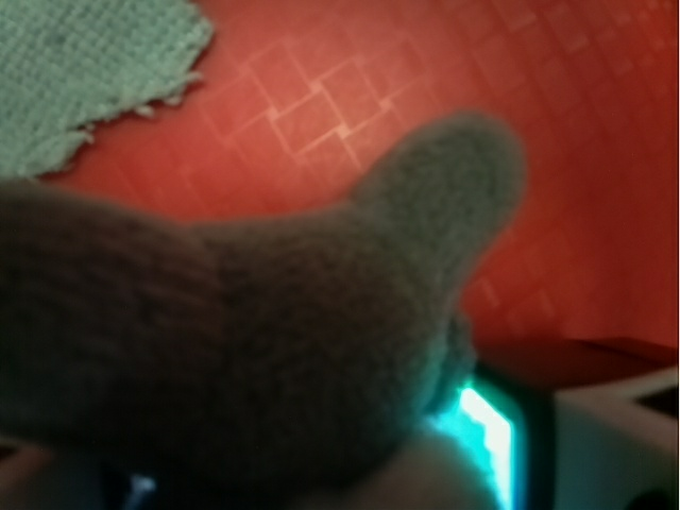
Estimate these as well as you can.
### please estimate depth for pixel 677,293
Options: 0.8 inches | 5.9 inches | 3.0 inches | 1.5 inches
3.0 inches

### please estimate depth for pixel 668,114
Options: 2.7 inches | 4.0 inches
2.7 inches

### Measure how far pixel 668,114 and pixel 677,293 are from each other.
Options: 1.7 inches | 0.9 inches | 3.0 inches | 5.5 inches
1.7 inches

